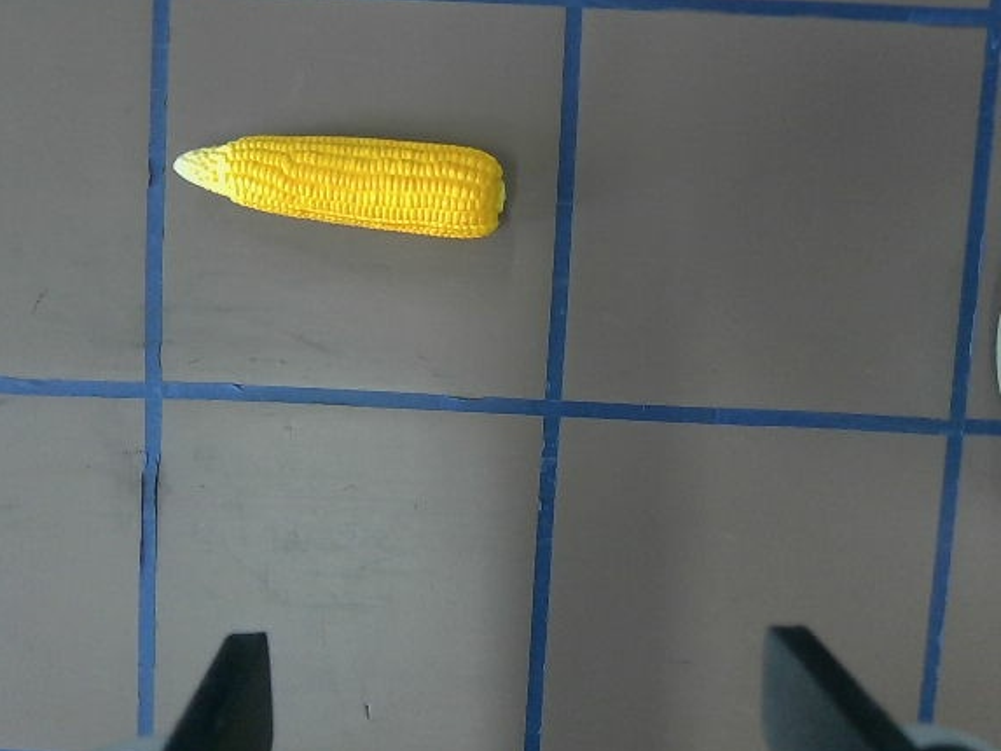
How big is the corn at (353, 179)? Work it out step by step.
Actual size ≈ 18.3 cm
Edge pixels: (177, 159), (505, 198)
Size in the image = √((505 - 177)² + (198 - 159)²) = 330 px
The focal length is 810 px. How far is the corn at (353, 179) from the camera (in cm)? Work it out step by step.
Depth = focal length · actual size / size in the image = 810 · 18.3 / 330 = 44.9 cm
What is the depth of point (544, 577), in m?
0.491
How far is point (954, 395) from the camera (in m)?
0.478
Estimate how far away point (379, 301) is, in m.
0.481
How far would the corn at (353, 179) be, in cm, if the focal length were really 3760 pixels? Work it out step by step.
Depth = focal length · actual size / size in the image = 3760 · 18.3 / 330 = 208.5 cm
